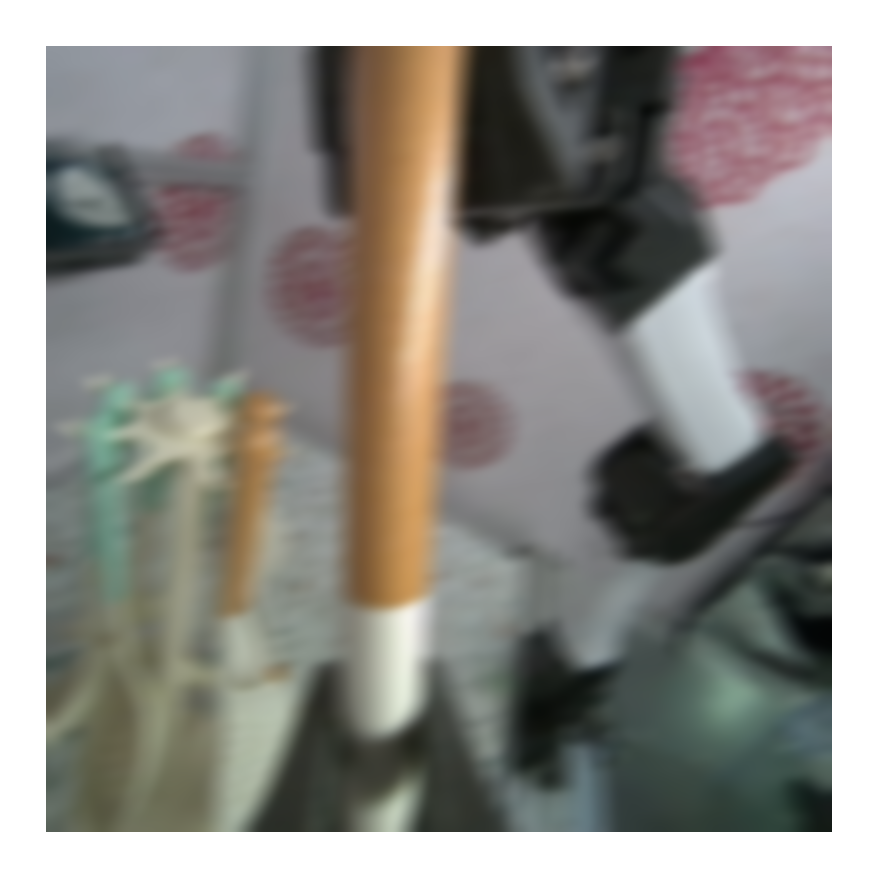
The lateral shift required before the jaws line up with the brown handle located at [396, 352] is 0.001m right.
